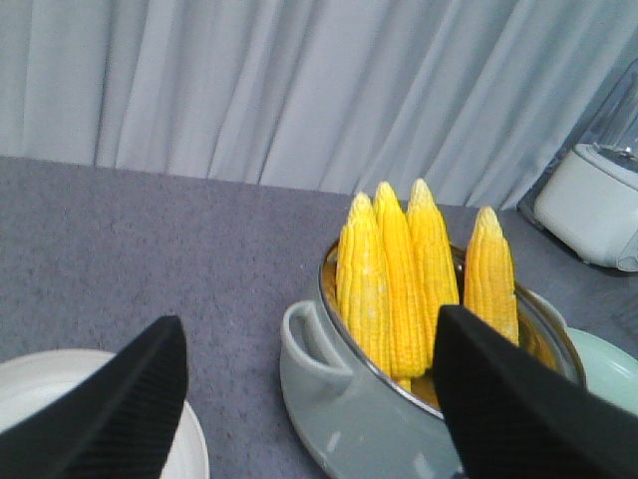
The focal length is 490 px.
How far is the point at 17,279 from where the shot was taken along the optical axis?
488mm

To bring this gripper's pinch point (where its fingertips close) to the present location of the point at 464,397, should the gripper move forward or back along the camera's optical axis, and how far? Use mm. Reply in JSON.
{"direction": "back", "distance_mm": 20}

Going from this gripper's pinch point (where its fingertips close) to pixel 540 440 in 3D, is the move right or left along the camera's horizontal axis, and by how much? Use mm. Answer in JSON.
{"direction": "right", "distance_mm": 33}

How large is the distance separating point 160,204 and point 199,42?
220mm

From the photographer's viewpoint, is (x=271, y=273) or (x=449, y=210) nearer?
(x=271, y=273)

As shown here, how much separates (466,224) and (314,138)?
0.347 metres

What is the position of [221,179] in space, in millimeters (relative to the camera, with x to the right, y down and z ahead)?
(-133, -62, 771)

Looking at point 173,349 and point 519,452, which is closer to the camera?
point 519,452

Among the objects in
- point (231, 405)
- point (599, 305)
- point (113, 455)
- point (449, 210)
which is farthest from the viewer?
point (449, 210)

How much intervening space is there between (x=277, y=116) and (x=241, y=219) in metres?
0.170

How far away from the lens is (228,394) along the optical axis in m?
0.454

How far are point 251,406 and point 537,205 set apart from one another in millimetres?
765

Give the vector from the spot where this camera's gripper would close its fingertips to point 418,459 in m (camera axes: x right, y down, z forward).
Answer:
(0.078, 0.138, 0.226)

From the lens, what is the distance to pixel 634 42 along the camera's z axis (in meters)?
0.858

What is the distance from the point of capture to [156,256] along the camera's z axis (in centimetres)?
57.9

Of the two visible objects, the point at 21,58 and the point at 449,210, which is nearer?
the point at 21,58

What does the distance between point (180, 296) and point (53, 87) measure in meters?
0.316

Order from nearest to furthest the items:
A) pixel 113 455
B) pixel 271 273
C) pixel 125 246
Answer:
pixel 113 455
pixel 125 246
pixel 271 273

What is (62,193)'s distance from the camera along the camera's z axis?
2.037 ft

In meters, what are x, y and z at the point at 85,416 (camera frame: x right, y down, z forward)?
(-0.033, 0.030, 0.075)

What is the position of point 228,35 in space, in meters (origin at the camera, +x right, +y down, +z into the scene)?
(-0.102, -0.241, 0.651)

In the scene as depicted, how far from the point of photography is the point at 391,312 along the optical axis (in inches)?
17.41

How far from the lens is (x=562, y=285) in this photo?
2.723ft

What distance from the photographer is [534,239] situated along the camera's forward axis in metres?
0.953

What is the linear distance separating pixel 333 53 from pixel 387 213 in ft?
1.048

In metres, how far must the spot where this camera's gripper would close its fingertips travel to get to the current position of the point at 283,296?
0.475

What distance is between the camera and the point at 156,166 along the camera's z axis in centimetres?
72.5
